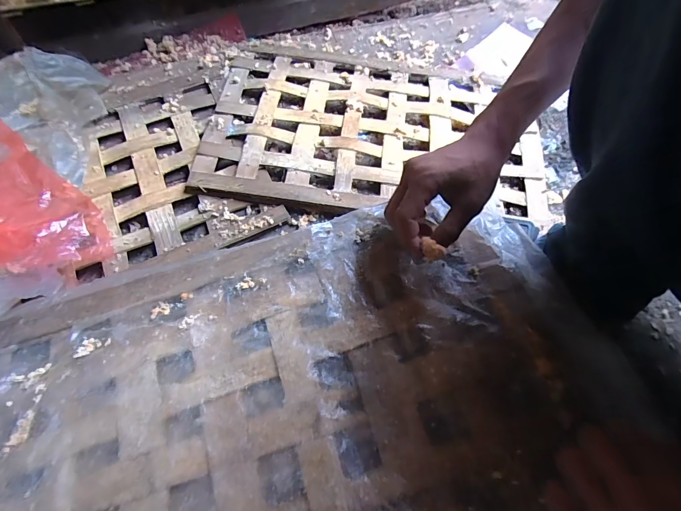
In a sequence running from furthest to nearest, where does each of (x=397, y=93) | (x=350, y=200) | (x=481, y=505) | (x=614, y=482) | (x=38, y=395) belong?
(x=397, y=93)
(x=350, y=200)
(x=38, y=395)
(x=481, y=505)
(x=614, y=482)

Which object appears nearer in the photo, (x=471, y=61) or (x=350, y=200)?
(x=350, y=200)

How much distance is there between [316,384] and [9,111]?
1.998ft

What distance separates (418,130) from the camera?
562 mm

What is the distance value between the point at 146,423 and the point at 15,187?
362mm

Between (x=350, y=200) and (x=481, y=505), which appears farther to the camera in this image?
(x=350, y=200)

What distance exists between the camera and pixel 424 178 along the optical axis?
0.306 m

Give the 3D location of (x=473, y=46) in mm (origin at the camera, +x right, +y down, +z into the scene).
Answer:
(259, -407, 676)

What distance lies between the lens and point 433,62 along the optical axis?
2.155 feet

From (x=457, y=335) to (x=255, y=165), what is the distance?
0.368m

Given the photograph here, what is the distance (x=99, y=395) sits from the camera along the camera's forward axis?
32.9cm

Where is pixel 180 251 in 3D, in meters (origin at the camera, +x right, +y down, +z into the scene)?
(-0.219, -0.006, 0.472)

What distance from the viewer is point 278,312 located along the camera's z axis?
36.0cm

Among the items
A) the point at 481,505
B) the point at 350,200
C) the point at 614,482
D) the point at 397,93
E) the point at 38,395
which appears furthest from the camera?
the point at 397,93

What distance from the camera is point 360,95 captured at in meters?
0.588

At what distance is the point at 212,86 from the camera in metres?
0.599

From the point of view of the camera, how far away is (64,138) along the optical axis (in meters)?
0.532

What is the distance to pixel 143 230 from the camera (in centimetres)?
48.5

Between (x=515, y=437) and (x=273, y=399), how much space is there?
0.214m

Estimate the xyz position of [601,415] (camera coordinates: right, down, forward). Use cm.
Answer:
(21.9, 13.4, 29.1)

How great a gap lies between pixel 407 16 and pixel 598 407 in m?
0.782

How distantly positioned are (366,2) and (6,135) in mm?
674

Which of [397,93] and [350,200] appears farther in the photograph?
[397,93]
